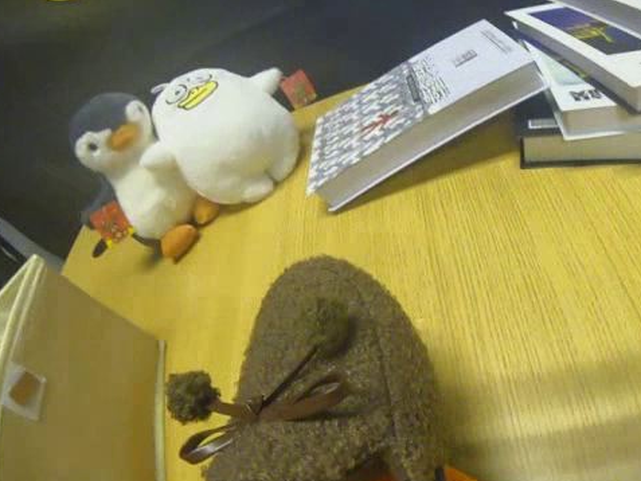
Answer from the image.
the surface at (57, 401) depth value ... 269 millimeters
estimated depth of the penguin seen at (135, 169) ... 484 millimeters
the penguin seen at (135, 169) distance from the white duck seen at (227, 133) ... 121 millimeters
